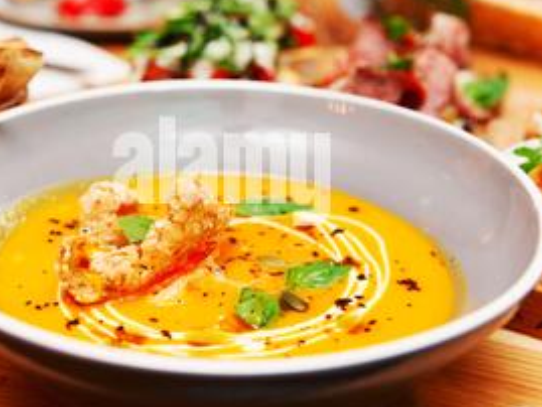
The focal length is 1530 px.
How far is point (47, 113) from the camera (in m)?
0.582
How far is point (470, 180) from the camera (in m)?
0.549
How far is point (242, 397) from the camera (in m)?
0.440
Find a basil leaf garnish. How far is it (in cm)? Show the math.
Location: (268, 208)
Opposite edges: (234, 208), (311, 208)
Size in the image = 311 − 234 = 77 px
Physical size ≈ 2.9 cm
Distance from the camera = focal length × physical size / size in the image = 1530 × 2.9 / 77 = 57.6 cm
